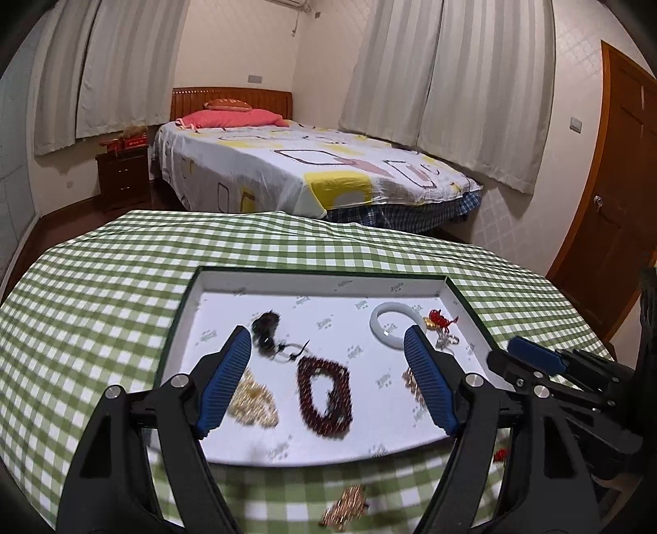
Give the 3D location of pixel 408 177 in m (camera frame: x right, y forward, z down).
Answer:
(0.321, 0.935, -0.352)

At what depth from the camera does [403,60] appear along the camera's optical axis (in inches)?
54.15

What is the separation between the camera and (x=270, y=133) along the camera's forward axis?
51.24 inches

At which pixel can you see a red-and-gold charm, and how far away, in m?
[439,320], 0.285 m

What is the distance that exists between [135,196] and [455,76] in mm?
2527

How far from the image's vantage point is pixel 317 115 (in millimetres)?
2274

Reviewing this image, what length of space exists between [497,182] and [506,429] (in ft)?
5.453

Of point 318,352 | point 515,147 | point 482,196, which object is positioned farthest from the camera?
point 482,196

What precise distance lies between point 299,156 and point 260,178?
0.165 meters

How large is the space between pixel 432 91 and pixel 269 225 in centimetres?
170.9

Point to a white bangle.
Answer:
(392,322)

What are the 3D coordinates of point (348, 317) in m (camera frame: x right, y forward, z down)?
(0.024, 0.287, 0.060)

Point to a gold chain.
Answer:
(345,507)

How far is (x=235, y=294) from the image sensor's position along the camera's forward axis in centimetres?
28.6

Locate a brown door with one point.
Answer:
[616,185]

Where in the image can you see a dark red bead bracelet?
(326, 396)

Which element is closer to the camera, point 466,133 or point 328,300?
point 328,300

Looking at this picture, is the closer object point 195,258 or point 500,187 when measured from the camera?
point 195,258

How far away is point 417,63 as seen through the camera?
1302 millimetres

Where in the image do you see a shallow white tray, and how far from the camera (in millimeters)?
(312, 279), 299 millimeters

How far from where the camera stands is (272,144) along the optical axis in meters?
0.863

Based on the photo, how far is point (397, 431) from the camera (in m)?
0.176

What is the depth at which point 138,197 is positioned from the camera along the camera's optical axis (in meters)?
1.555
